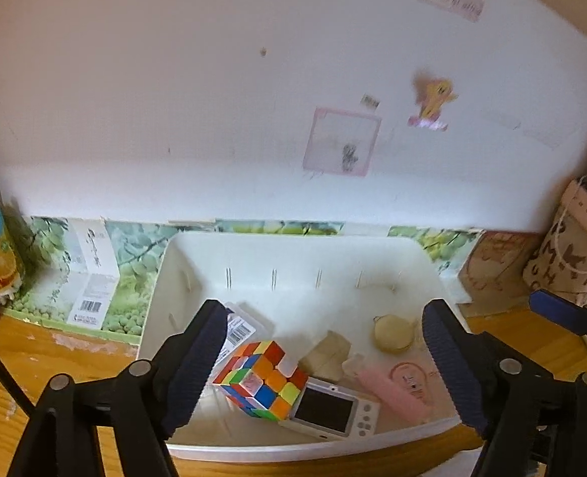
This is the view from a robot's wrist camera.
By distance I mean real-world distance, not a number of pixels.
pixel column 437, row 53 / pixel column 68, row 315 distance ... 544 millimeters
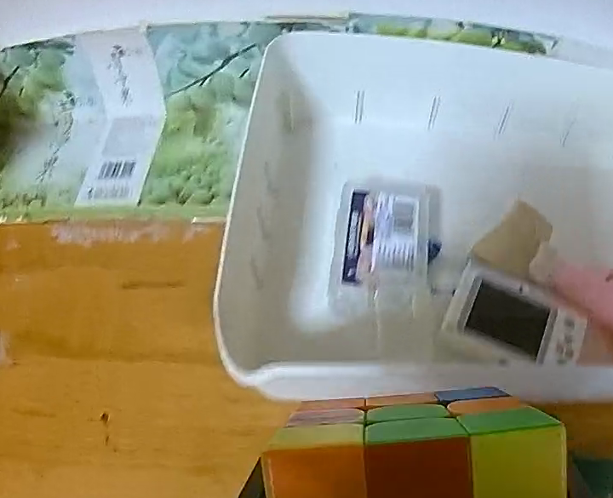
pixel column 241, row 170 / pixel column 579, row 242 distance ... 255 millimeters
